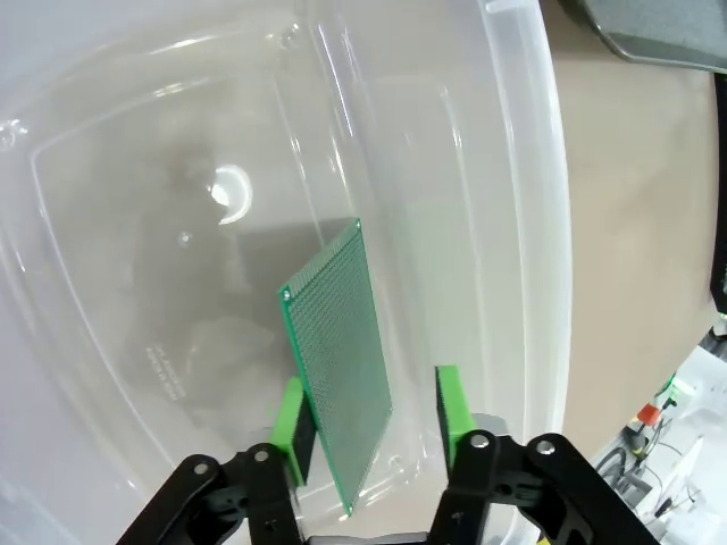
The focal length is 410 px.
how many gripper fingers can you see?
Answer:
there are two gripper fingers in view.
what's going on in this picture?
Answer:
a black gripper with green pads is over a clear plastic bin with a green perforated circuit board in it, and some cluttered parts and wires sit off to the side.
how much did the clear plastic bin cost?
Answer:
i can't tell what the bin cost just from the photo.
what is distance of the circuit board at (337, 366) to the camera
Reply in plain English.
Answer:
Roughly 15.2 centimetres from the viewpoint.
